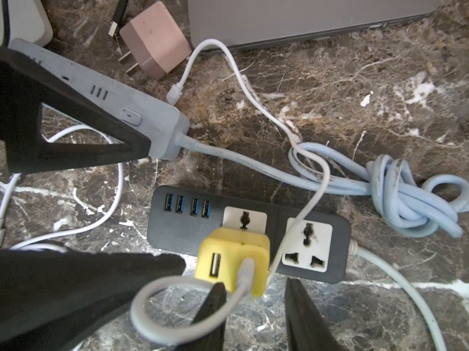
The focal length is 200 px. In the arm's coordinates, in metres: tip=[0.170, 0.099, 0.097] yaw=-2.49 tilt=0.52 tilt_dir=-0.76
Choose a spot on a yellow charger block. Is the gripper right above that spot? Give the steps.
Yellow charger block: at (228, 245)
Spot straight below the gripper: (259, 279)
Gap right in the image ~ -0.018 m
Gap up in the image ~ 0.015 m
Image right, in the arm's axes = (cos(yaw), sin(yaw)) = (cos(-2.49), sin(-2.49)) = (-0.795, -0.606)
Image up, in the arm's axes = (-sin(yaw), cos(yaw)) = (0.606, -0.795)
Move = gap right * image right + gap up * image up = -0.018 * (-0.795, -0.606) + 0.015 * (0.606, -0.795) = (0.023, -0.001) m
Target = tip + move = (0.170, 0.099) + (0.023, -0.001) = (0.193, 0.098) m
Distance to move = sqrt(0.023**2 + (-0.001)**2) = 0.023 m
Lined up (within 0.02 m)? 0.023 >= 0.02, so no
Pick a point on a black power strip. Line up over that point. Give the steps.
Black power strip: at (187, 213)
Spot straight below the gripper: (259, 279)
Gap right in the image ~ -0.062 m
Gap up in the image ~ 0.026 m
Image right, in the arm's axes = (cos(yaw), sin(yaw)) = (cos(-2.49), sin(-2.49)) = (-0.795, -0.606)
Image up, in the arm's axes = (-sin(yaw), cos(yaw)) = (0.606, -0.795)
Move = gap right * image right + gap up * image up = -0.062 * (-0.795, -0.606) + 0.026 * (0.606, -0.795) = (0.065, 0.017) m
Target = tip + move = (0.170, 0.099) + (0.065, 0.017) = (0.235, 0.116) m
Distance to move = sqrt(0.065**2 + 0.017**2) = 0.067 m
Lined up before moving (within 0.02 m)? 0.067 >= 0.02, so no
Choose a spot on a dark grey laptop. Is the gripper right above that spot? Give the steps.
Dark grey laptop: at (248, 24)
Spot straight below the gripper: (259, 279)
Gap right in the image ~ -0.016 m
Gap up in the image ~ 0.179 m
Image right, in the arm's axes = (cos(yaw), sin(yaw)) = (cos(-2.49), sin(-2.49)) = (-0.795, -0.606)
Image up, in the arm's axes = (-sin(yaw), cos(yaw)) = (0.606, -0.795)
Move = gap right * image right + gap up * image up = -0.016 * (-0.795, -0.606) + 0.179 * (0.606, -0.795) = (0.121, -0.133) m
Target = tip + move = (0.170, 0.099) + (0.121, -0.133) = (0.291, -0.034) m
Distance to move = sqrt(0.121**2 + (-0.133)**2) = 0.180 m
Lined up (within 0.02 m)? 0.180 >= 0.02, so no
